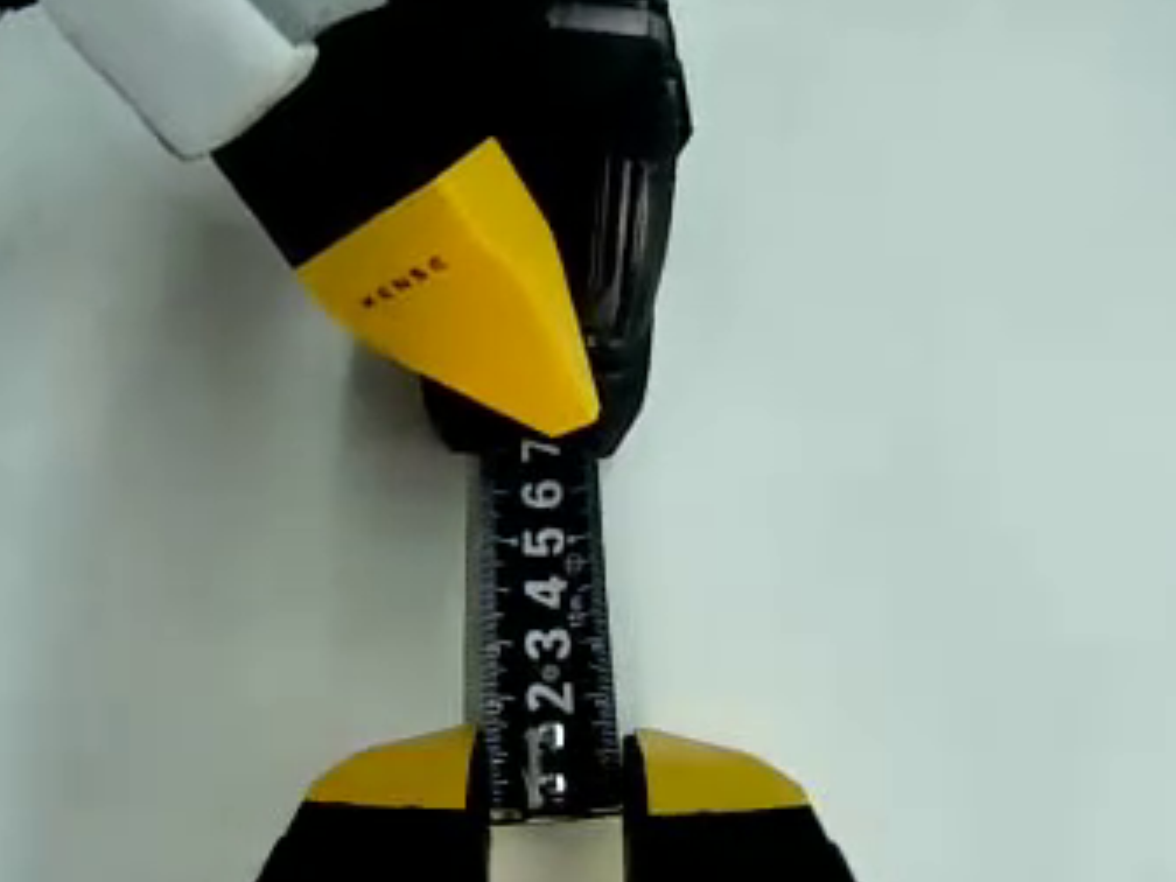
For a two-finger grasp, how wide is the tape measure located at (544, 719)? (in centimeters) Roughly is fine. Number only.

2

